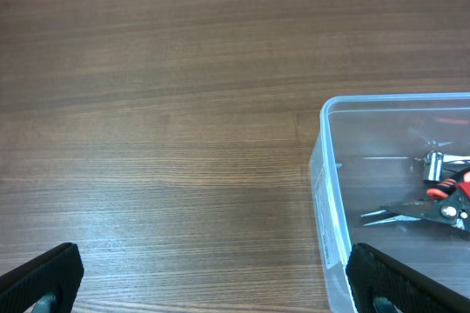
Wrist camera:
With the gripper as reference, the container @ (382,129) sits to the right.
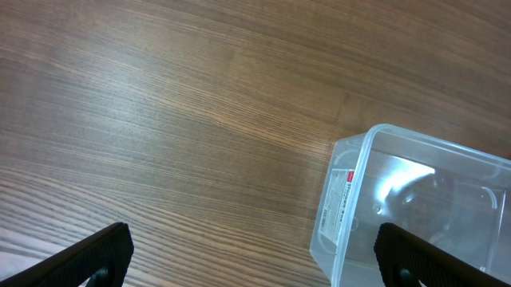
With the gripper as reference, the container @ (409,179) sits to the right.
